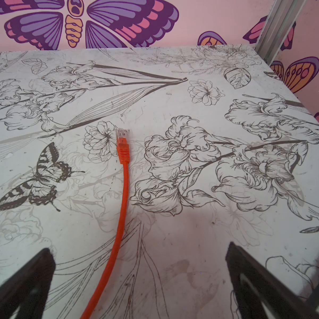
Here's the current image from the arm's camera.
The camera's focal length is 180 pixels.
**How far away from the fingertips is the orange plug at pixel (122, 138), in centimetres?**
It measures 14.3 cm.

